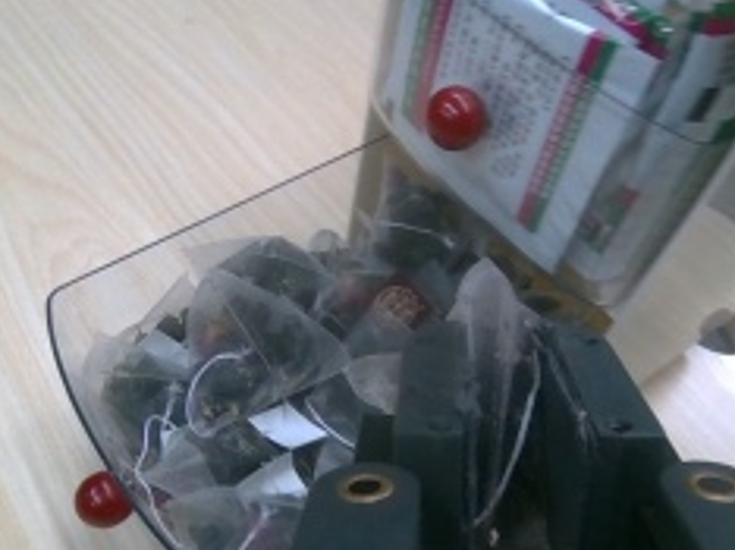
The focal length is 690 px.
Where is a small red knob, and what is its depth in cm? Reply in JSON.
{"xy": [457, 111], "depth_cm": 18.4}
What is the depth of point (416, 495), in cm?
7.0
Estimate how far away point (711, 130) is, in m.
0.161
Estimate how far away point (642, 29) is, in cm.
16.0
